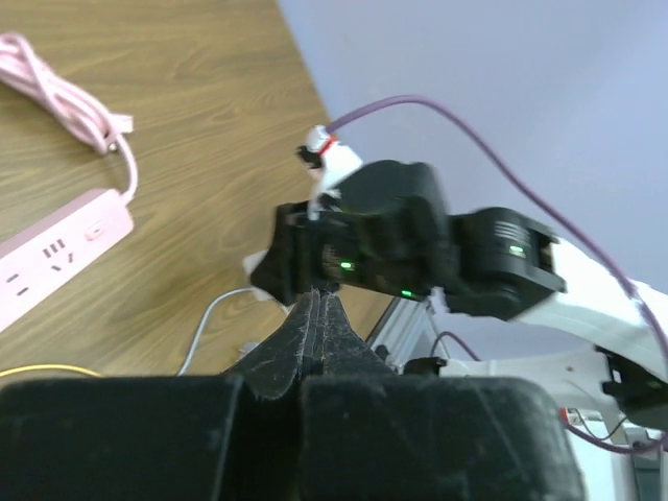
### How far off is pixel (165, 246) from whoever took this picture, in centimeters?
42.3 cm

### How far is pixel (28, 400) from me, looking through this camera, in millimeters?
33 mm

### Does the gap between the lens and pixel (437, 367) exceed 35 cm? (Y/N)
Y

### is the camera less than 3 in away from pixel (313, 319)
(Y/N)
N

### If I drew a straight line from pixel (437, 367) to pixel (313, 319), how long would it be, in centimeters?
47.9 cm

